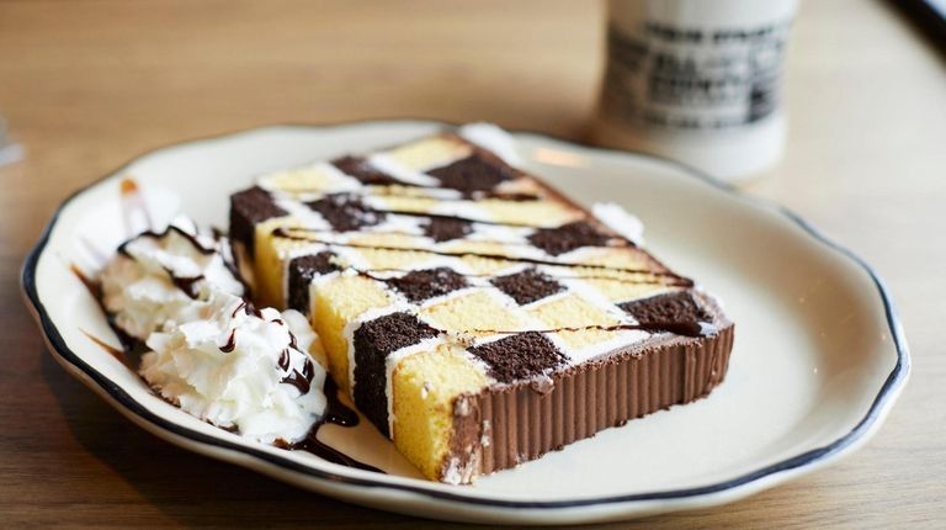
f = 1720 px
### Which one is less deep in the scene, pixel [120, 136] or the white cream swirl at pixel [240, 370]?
the white cream swirl at pixel [240, 370]

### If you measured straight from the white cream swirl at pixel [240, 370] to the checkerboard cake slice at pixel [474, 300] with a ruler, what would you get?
about 0.073 m

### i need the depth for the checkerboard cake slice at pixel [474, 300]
about 0.508 m

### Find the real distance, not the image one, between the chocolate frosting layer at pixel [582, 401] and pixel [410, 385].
about 0.050 m

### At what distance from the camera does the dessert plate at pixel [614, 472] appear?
about 0.482 m

